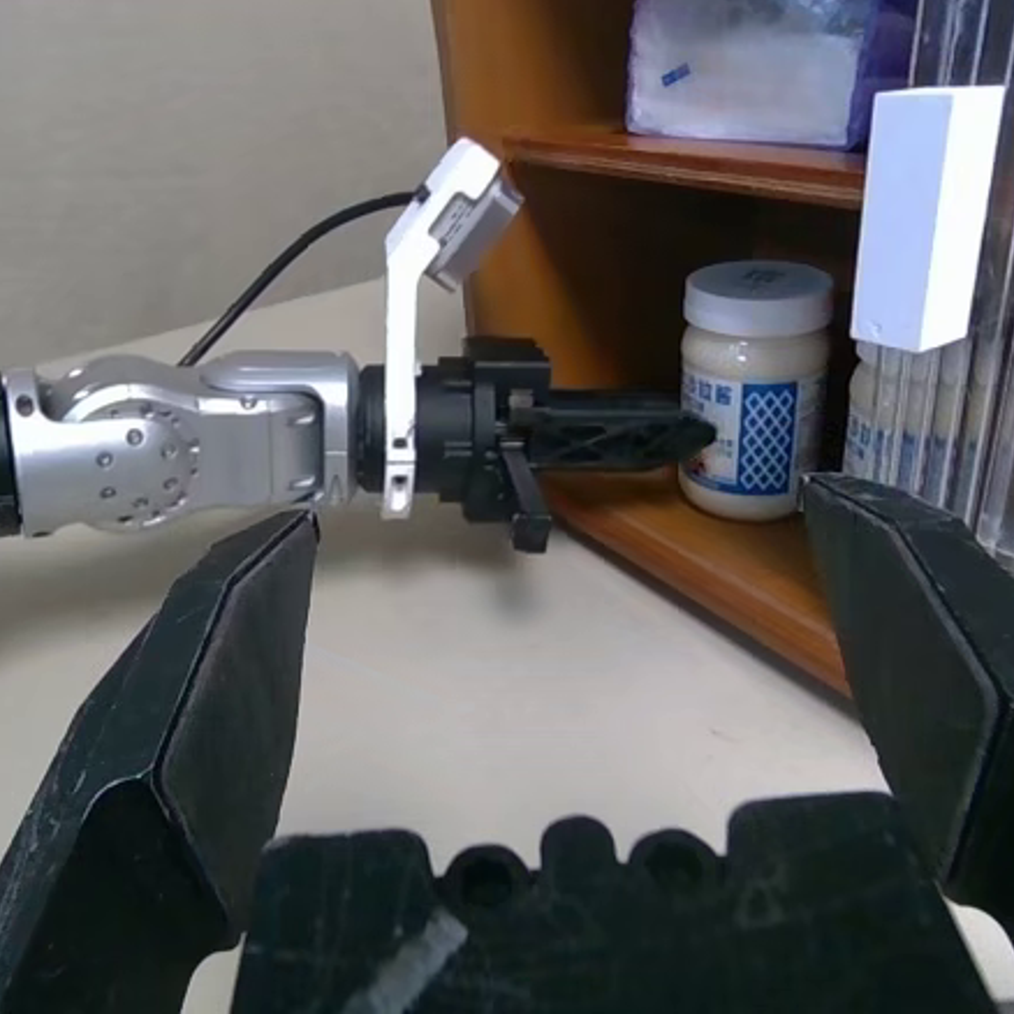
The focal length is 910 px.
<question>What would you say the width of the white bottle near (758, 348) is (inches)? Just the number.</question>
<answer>2.0</answer>
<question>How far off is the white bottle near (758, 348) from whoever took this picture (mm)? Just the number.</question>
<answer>311</answer>
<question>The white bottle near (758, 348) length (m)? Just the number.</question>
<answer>0.096</answer>
